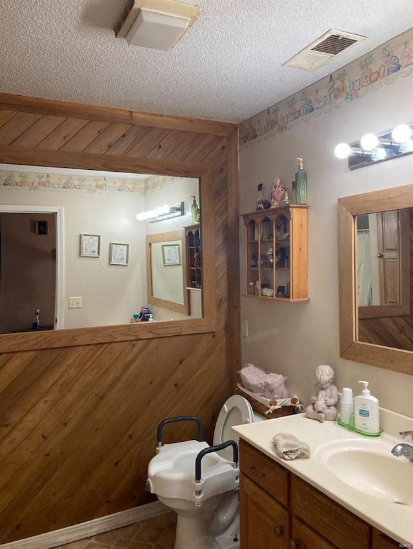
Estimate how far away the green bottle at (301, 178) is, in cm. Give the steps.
Opposite edges: (300, 157), (301, 204)
True size ~ 25.0 cm
Size in pixels = sqrt((301 - 300)**2 + (204 - 157)**2) = 47 px
Focal length ~ 430 px
Distance from the camera = focal length * true size / size in pixels = 430 * 25.0 / 47 = 228.7 cm
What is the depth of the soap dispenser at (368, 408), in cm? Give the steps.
Opposite edges: (364, 381), (367, 435)
True size ~ 23.2 cm
Size in pixels = sqrt((367 - 364)**2 + (435 - 381)**2) = 54 px
Distance from the camera = focal length * true size / size in pixels = 430 * 23.2 / 54 = 184.7 cm
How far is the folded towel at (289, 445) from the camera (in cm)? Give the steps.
Opposite edges: (273, 447), (309, 447)
True size ~ 14.1 cm
Size in pixels = 309 - 273 = 36 px
Distance from the camera = focal length * true size / size in pixels = 430 * 14.1 / 36 = 168.4 cm
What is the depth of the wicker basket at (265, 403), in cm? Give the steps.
Opposite edges: (237, 393), (303, 408)
True size ~ 38.1 cm
Size in pixels = sqrt((303 - 237)**2 + (408 - 393)**2) = 68 px
Distance from the camera = focal length * true size / size in pixels = 430 * 38.1 / 68 = 240.9 cm
